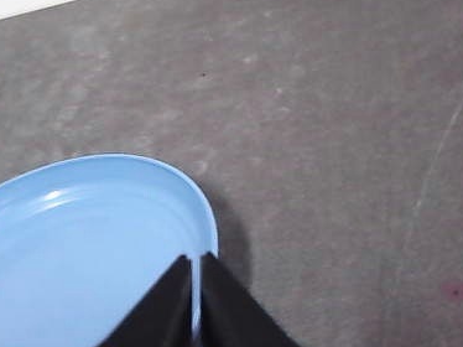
Query: The blue plate at column 8, row 291, left of the hand or right of it? Reply in plain English.
Result: Left, no doubt.
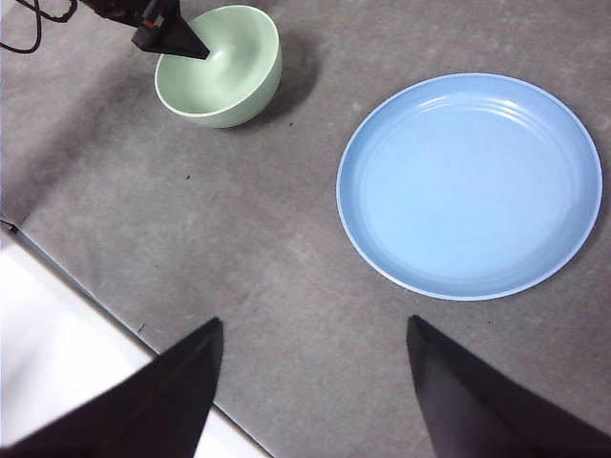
Query: The blue plate at column 470, row 176, left of the hand or right of it? Reply in plain English.
Result: Right, no doubt.
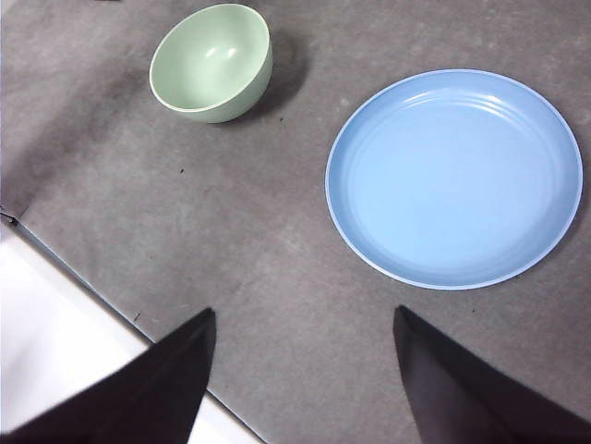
Query: The green bowl at column 212, row 64, left of the hand or right of it? Reply in plain English.
Result: Left, no doubt.
